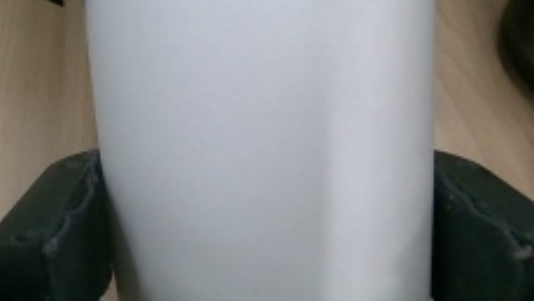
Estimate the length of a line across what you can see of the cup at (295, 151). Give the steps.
Actual span ~ 5.3 cm
Edge pixels: (101, 151), (432, 151)
Span in the image = 432 - 101 = 331 px
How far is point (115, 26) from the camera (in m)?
0.075
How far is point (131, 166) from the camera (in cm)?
7.8
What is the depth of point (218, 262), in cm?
7.4
